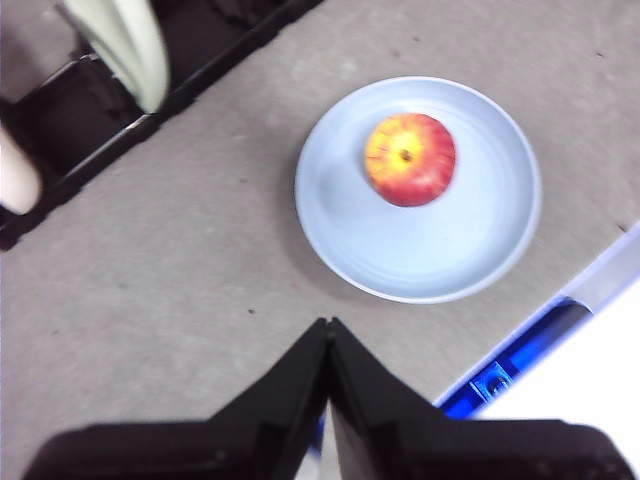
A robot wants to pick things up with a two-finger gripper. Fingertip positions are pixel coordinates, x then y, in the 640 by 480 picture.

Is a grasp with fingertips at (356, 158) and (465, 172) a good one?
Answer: Yes

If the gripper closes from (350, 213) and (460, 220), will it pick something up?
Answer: No

